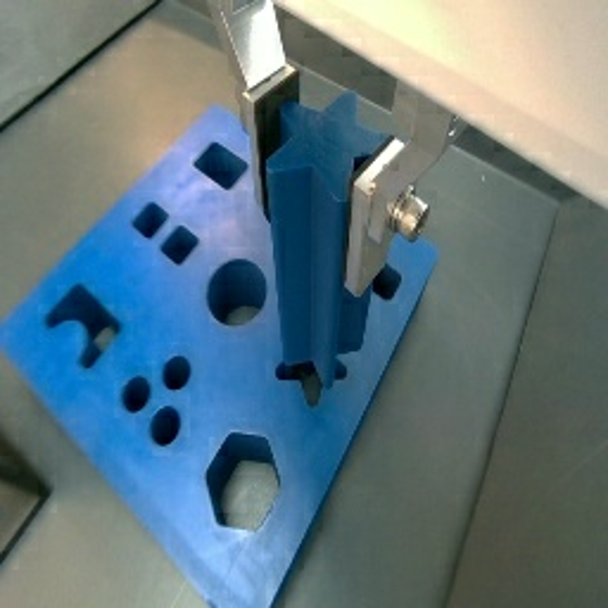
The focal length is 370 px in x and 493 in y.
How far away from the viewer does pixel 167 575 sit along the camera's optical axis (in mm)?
240

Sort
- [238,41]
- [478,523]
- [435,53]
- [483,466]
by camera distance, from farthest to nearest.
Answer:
[483,466]
[478,523]
[238,41]
[435,53]

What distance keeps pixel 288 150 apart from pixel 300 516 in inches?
5.92

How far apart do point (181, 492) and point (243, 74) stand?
0.556ft

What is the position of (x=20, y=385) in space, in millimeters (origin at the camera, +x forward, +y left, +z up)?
(289, 218, -49)

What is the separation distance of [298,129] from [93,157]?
34.7 centimetres

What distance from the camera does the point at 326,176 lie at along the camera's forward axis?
119mm

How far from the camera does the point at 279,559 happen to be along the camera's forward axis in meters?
0.197

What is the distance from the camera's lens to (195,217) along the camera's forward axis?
29.2 centimetres

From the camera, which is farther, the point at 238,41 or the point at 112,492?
the point at 112,492

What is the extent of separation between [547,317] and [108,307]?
334mm

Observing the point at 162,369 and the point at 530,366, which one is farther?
the point at 530,366

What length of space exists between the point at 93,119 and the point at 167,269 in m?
0.243

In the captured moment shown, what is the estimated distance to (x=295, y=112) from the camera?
0.447ft

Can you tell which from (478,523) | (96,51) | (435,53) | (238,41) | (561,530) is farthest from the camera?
(96,51)

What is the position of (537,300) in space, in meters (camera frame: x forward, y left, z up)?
(0.309, -0.203, 0.002)

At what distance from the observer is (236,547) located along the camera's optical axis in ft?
0.653

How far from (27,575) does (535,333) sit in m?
0.385

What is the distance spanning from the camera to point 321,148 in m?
0.126

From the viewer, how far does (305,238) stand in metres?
0.138

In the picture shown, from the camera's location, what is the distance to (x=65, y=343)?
0.248 metres

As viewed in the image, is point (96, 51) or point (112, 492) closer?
point (112, 492)

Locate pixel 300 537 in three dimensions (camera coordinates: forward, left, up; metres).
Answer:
(0.201, -0.002, -0.096)
